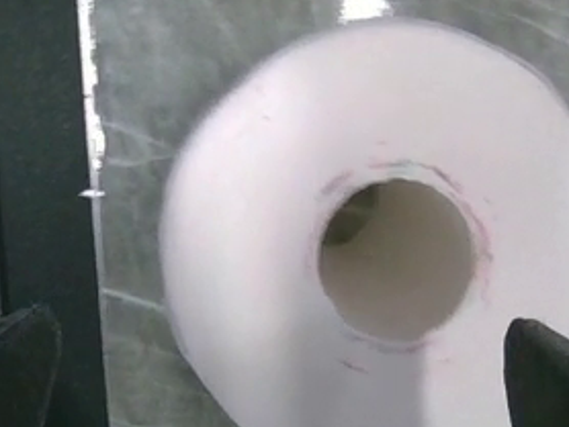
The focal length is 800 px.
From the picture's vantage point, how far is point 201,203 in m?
0.179

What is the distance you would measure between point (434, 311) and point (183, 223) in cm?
6.5

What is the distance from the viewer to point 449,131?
18.2cm

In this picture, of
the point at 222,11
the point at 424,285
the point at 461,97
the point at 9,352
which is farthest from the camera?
the point at 222,11

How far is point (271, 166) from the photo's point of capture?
180 millimetres

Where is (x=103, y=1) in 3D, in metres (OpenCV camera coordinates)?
(-0.064, -0.075, 0.286)

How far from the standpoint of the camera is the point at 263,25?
29.1 cm

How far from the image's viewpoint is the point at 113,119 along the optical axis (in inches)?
11.49

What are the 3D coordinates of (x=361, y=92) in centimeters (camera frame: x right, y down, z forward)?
(1.7, -2.7, 17.9)

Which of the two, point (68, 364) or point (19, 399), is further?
point (68, 364)

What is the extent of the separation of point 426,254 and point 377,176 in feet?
0.137

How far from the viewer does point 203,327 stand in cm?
18.4

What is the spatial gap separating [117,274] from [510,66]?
174 millimetres

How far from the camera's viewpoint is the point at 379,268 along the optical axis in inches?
9.46

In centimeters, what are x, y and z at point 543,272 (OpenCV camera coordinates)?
(6.2, 1.4, 19.0)

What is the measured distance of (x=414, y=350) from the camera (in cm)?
19.0

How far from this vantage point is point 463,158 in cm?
18.4

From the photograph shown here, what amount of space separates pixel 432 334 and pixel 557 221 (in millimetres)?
40

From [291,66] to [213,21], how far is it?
0.122 metres

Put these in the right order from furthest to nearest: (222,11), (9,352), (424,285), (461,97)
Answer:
1. (222,11)
2. (424,285)
3. (461,97)
4. (9,352)

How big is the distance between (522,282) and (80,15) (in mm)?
185

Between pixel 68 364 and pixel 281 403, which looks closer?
pixel 281 403
